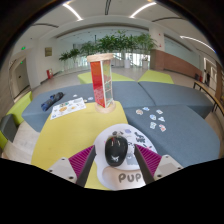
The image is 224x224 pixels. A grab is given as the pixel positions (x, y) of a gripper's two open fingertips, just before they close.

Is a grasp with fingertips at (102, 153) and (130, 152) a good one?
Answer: Yes

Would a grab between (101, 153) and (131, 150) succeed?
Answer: Yes

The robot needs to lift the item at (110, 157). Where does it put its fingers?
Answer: [[101, 151], [131, 151]]

